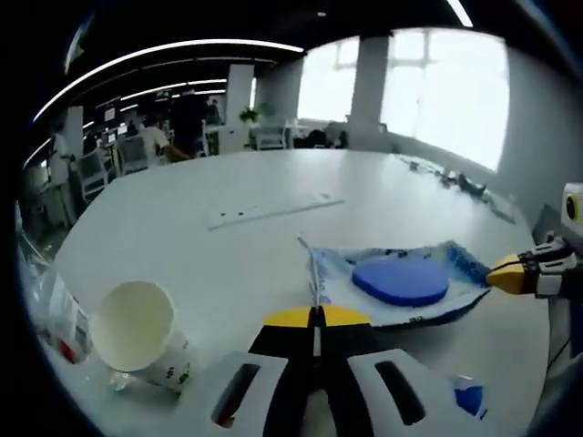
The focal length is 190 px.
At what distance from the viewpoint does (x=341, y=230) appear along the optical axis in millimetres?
327

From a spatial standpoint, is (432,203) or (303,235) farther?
(432,203)

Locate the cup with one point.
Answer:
(137, 332)

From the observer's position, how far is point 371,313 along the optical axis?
0.129m

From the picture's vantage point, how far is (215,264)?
8.85 inches

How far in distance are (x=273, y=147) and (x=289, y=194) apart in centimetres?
286.1

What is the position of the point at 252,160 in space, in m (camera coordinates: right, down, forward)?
(-0.218, -0.240, 0.680)

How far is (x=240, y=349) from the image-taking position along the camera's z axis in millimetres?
139

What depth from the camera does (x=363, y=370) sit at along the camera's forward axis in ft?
0.164

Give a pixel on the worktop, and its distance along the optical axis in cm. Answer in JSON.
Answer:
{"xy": [228, 256], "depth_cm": 24.2}

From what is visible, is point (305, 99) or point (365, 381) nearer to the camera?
point (365, 381)

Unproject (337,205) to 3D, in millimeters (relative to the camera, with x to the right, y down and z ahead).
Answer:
(57, -41, 412)

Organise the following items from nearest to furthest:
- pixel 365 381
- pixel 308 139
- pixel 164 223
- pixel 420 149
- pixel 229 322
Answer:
pixel 365 381, pixel 229 322, pixel 164 223, pixel 420 149, pixel 308 139

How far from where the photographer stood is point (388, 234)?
0.332m

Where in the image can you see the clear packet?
(62, 314)

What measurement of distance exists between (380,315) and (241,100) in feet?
18.925

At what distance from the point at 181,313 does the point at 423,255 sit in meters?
0.283

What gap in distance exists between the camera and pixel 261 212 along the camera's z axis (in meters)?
0.352

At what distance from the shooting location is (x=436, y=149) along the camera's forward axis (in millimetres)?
1849

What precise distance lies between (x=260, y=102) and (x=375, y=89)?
4207 mm
